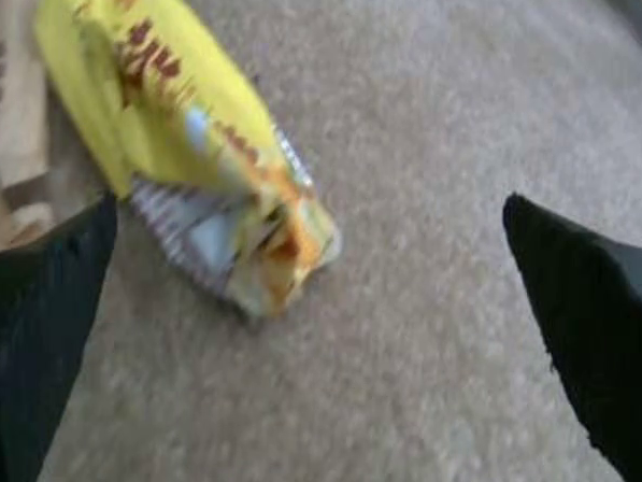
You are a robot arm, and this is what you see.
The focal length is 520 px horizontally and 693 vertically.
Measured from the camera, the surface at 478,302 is twenty-four centimetres away.
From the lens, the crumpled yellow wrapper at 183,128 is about fourteen centimetres away.
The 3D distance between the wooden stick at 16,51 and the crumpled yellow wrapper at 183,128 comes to five centimetres.
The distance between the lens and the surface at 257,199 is fourteen centimetres.
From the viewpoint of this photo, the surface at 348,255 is twenty centimetres away.
